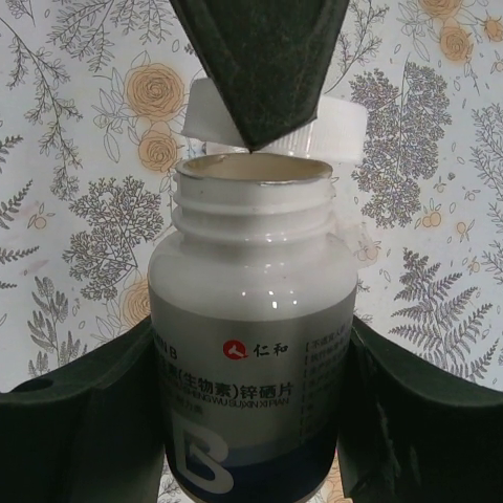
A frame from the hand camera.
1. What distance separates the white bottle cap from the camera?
I'd say 7.6 cm.
